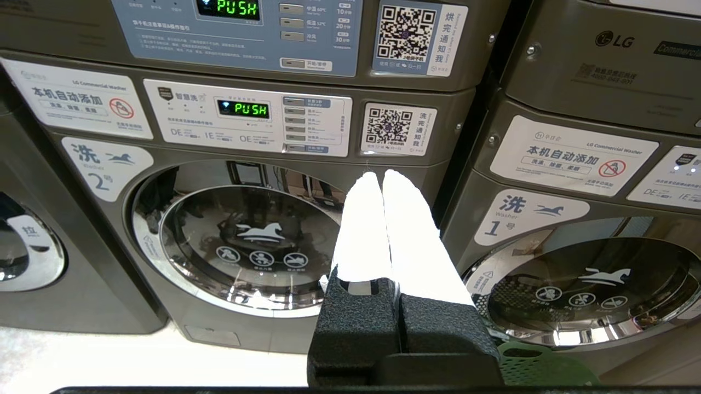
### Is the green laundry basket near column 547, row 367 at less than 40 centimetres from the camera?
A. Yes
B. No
B. No

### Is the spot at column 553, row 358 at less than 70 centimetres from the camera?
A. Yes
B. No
B. No

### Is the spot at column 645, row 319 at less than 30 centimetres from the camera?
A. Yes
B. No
B. No

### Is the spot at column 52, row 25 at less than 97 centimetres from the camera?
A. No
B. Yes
B. Yes

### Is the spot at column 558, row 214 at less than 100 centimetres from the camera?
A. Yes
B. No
A. Yes

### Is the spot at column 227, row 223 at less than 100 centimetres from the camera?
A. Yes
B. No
A. Yes

